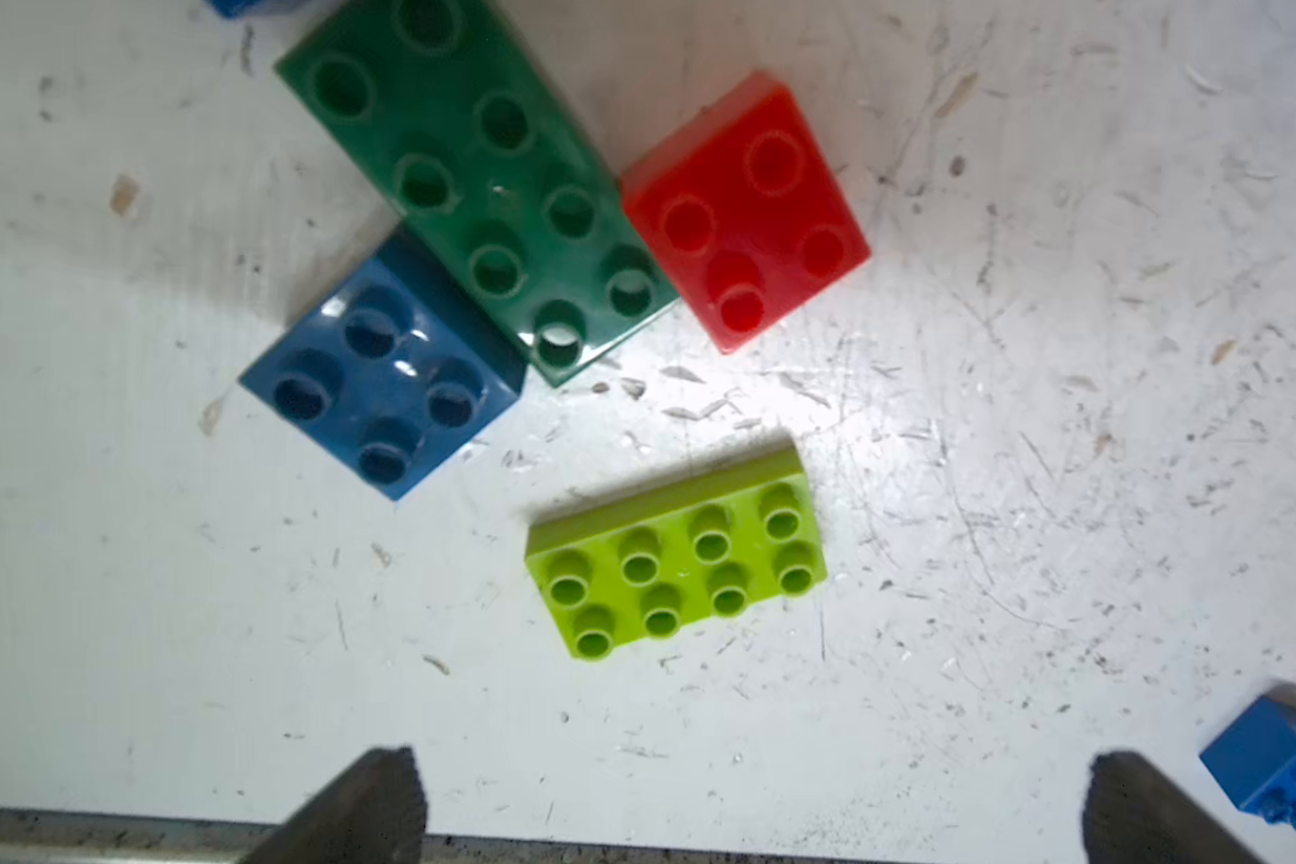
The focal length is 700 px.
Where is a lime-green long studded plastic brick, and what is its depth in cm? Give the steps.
Location: (676, 564)
Edge pixels: (544, 600), (814, 514)
Apparent size = √((814 - 544)² + (600 - 514)²) = 283 px
Actual size ≈ 6.0 cm
Depth = focal length × actual size / apparent size = 700 × 6.0 / 283 = 14.8 cm
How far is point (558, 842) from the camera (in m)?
0.22
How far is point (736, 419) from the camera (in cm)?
15.3
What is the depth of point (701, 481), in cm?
15.6
